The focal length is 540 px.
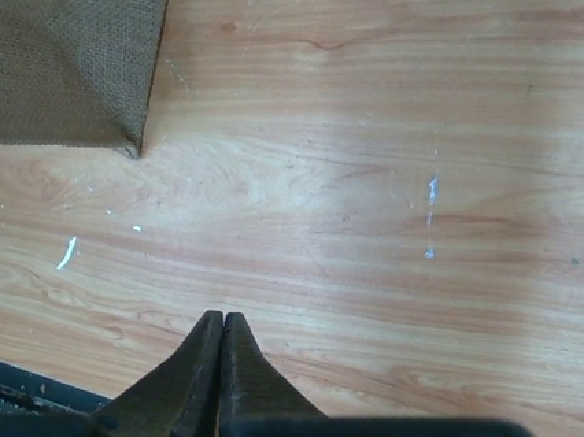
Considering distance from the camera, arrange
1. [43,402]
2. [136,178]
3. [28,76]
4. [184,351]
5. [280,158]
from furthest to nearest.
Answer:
[43,402] > [136,178] > [280,158] > [28,76] > [184,351]

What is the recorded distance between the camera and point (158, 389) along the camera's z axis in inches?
3.38

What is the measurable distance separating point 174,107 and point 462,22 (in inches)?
6.55

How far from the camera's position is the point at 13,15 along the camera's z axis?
0.254 meters

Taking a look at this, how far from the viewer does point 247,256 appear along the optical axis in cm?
32.3

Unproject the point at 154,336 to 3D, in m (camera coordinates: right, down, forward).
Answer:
(-0.096, 0.082, 0.362)

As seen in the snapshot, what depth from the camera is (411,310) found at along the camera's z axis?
0.948 ft

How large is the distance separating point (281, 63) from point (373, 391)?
191mm

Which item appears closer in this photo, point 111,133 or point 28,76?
point 28,76

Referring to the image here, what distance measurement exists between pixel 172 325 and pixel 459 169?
8.16 inches

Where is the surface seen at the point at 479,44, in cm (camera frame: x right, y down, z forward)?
(8.6, -8.0, 25.8)

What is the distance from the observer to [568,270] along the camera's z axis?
0.258m

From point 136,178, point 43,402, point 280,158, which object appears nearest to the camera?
point 280,158

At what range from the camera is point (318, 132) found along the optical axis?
0.965ft

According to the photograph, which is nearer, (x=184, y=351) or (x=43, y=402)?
(x=184, y=351)

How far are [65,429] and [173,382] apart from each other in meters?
0.061

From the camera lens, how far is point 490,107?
26.0 cm

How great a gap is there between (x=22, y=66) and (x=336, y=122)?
16.2 cm

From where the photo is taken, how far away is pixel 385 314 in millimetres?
295

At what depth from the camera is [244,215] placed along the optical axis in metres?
0.320

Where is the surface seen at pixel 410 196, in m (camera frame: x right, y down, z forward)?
(0.060, -0.011, 0.280)

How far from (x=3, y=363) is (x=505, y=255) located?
421mm
